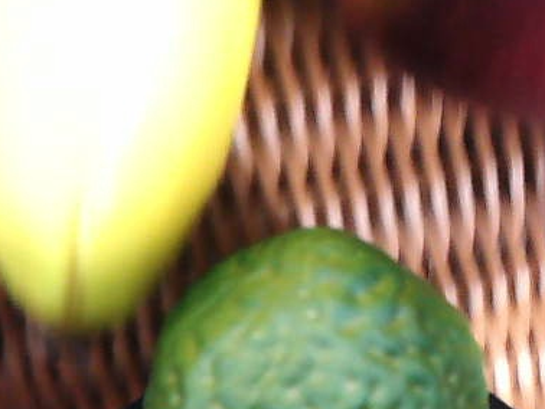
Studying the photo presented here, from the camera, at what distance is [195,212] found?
0.10 metres

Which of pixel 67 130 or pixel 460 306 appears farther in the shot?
pixel 460 306

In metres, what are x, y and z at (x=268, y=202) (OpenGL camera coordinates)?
(-0.001, 0.000, -0.130)

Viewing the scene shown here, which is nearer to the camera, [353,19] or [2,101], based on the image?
[2,101]

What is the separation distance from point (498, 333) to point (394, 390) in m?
0.07

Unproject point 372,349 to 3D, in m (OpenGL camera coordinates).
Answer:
(0.012, -0.017, -0.077)

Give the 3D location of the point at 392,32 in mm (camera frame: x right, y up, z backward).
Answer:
(17, 24, -92)

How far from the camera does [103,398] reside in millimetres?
134

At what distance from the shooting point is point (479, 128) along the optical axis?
12.9 cm

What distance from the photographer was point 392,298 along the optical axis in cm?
8.2

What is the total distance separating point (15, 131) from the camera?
0.278 feet

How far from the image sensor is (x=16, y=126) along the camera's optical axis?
85 millimetres

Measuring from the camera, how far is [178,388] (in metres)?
0.08

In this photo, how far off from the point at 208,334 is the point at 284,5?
0.07 meters

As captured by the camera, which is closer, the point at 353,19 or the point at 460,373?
the point at 460,373

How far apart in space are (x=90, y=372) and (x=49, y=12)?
0.08 metres

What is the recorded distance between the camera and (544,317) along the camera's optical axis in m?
0.14

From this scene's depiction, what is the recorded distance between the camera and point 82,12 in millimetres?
83

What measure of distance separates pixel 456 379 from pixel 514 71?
0.04 meters

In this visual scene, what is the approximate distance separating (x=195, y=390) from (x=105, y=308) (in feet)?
0.08
